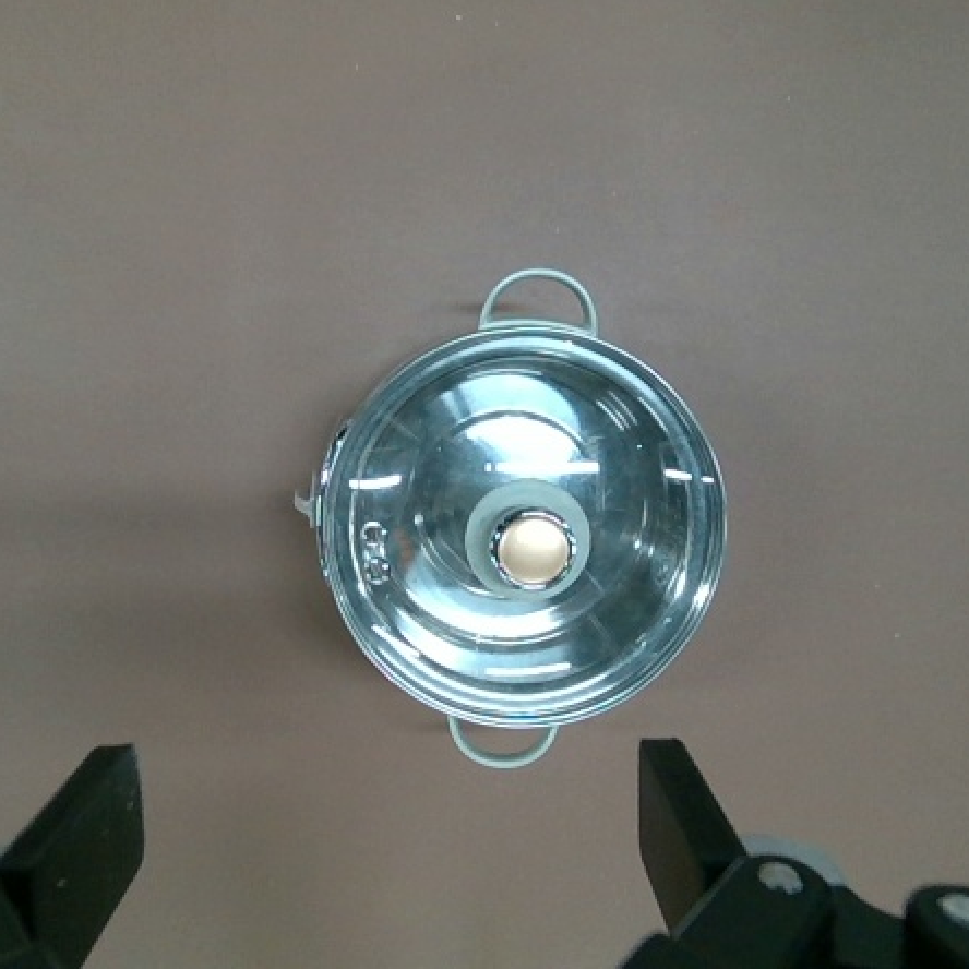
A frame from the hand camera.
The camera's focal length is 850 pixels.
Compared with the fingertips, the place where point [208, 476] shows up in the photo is higher.
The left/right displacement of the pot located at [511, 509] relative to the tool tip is 4.9 centimeters to the right.
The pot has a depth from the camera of 46.3 centimeters.
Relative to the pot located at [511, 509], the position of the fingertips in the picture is lower.
